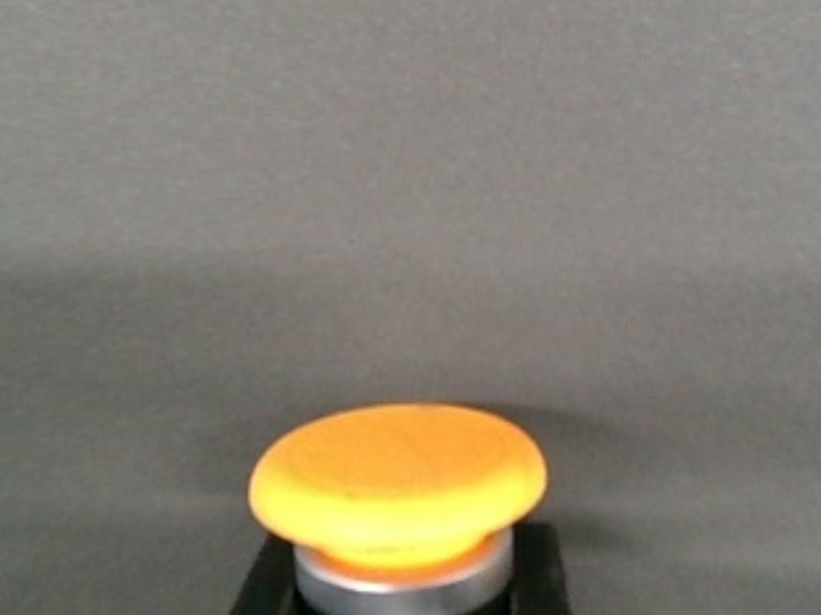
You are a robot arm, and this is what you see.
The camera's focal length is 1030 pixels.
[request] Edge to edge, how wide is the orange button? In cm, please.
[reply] 3.9 centimetres.
